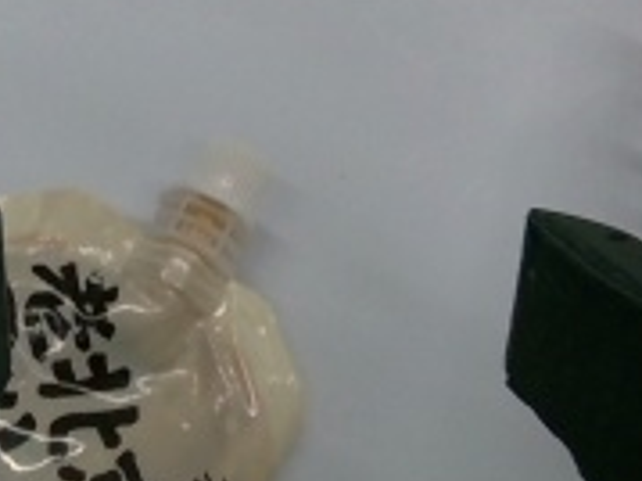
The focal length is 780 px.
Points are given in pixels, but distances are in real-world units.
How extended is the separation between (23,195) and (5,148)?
14mm

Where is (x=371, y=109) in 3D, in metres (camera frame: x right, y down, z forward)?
(0.013, -0.037, 0.224)

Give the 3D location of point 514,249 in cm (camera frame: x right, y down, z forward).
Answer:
(4.9, 0.2, 21.3)

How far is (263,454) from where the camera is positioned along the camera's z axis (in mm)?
158

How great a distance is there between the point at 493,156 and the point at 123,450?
135mm

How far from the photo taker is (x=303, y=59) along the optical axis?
0.227 meters

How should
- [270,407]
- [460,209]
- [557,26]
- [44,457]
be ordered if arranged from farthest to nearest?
[557,26], [460,209], [270,407], [44,457]

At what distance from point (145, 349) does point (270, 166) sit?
2.47 inches

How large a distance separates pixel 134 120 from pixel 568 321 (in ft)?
0.434

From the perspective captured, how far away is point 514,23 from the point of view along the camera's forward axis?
0.884 feet

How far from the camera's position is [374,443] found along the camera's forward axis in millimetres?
169

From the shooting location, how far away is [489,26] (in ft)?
0.867

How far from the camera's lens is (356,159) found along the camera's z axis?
8.34 inches

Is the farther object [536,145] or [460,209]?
[536,145]

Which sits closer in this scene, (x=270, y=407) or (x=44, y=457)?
(x=44, y=457)

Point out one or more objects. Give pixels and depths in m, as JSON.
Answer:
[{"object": "spouted sauce pouch", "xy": [130, 407], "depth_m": 0.153}]

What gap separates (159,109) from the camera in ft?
0.651

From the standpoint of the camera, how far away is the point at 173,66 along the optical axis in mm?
208
